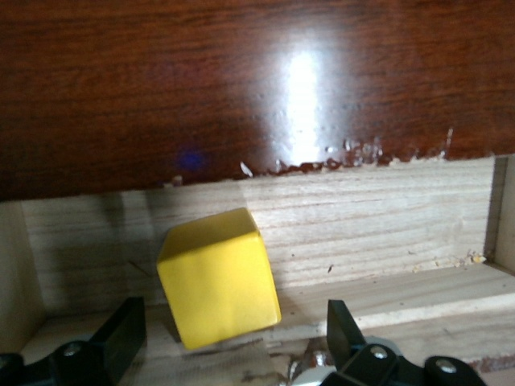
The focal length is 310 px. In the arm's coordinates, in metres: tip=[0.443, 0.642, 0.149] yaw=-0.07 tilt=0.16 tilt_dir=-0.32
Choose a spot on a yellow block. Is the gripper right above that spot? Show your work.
Yellow block: at (216, 277)
Where the gripper would land: (239, 307)
Error right in the picture ~ -0.011 m
Error up in the picture ~ 0.026 m
Picture right, in the arm's axes = (cos(yaw), sin(yaw)) = (cos(-0.07), sin(-0.07)) = (0.998, -0.070)
Picture up, in the arm's axes = (-sin(yaw), cos(yaw)) = (0.070, 0.998)
Move = error right * picture right + error up * picture up = -0.011 * (0.998, -0.070) + 0.026 * (0.070, 0.998) = (-0.009, 0.027) m
New position = tip + move = (0.443, 0.642) + (-0.009, 0.027) = (0.434, 0.669) m
Distance to move = sqrt((-0.009)**2 + 0.027**2) = 0.028 m
Lined up (within 0.02 m)? 0.028 >= 0.02, so no
